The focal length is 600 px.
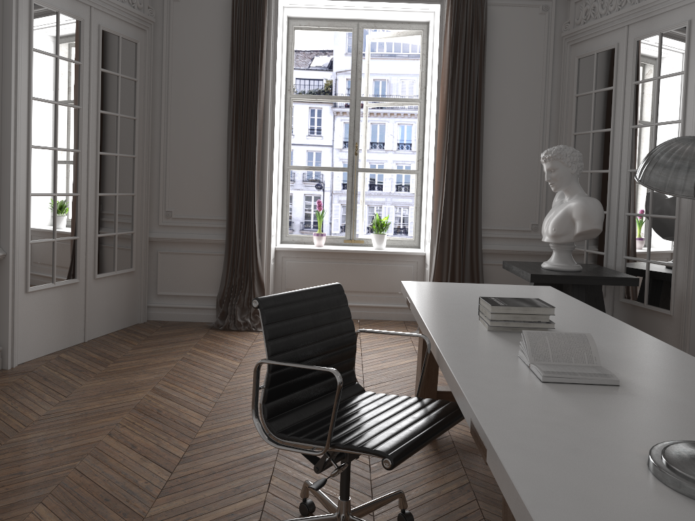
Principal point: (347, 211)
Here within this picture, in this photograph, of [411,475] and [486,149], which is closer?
[411,475]

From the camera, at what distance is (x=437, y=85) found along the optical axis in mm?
5513

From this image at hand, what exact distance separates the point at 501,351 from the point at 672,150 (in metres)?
0.99

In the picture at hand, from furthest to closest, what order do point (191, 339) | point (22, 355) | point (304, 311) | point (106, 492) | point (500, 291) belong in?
point (191, 339) → point (22, 355) → point (500, 291) → point (106, 492) → point (304, 311)

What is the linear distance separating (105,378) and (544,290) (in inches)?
111

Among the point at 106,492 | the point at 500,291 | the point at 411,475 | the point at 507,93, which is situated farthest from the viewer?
the point at 507,93

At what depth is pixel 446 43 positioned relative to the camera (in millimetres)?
5396

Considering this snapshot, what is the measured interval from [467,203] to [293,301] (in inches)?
140

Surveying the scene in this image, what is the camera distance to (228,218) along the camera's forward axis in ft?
17.9

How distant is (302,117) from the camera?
9012mm

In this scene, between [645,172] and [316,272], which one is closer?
[645,172]

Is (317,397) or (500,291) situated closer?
(317,397)

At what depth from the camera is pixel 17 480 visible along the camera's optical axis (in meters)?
2.56

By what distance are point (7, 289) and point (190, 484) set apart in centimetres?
222

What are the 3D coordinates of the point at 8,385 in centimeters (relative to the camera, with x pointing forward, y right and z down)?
(371, -210, 108)

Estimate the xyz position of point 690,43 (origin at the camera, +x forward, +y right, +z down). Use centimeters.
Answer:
(407, 233, -115)

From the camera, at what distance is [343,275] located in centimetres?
594

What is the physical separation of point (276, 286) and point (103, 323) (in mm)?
1652

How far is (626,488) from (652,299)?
3627 mm

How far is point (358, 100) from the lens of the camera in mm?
6174

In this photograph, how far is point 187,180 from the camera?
5.56 m

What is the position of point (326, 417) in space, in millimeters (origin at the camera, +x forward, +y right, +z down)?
(2053, -71, 704)

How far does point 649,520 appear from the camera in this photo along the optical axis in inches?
40.4
